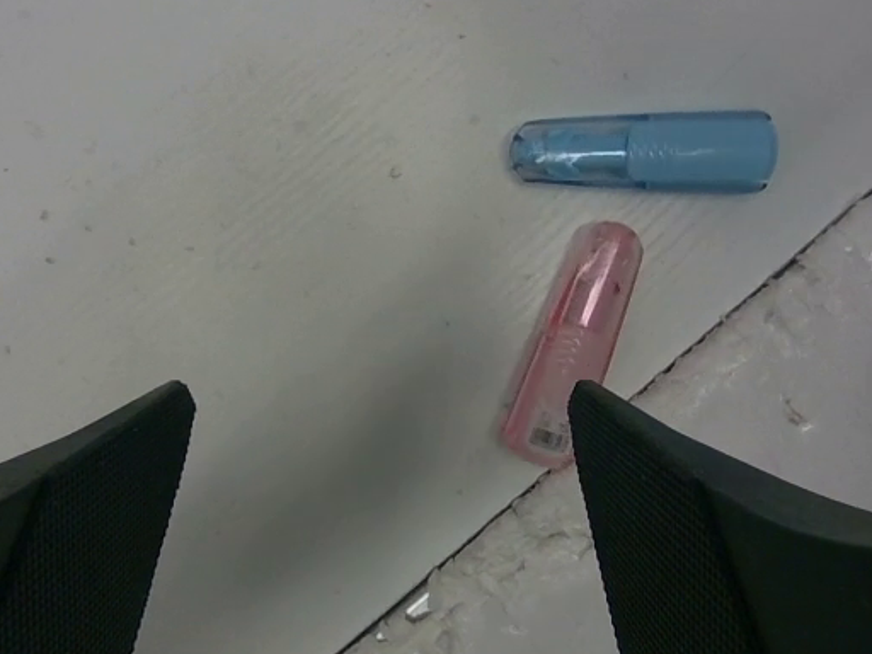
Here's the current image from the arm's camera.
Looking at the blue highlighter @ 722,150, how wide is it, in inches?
About 0.9 in.
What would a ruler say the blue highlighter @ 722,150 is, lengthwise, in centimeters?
About 8.5 cm.
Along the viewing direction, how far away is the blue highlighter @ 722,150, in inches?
About 8.3 in.
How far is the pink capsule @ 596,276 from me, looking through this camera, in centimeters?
About 22.3 cm.
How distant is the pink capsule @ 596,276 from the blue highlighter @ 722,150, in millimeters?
About 56 mm.
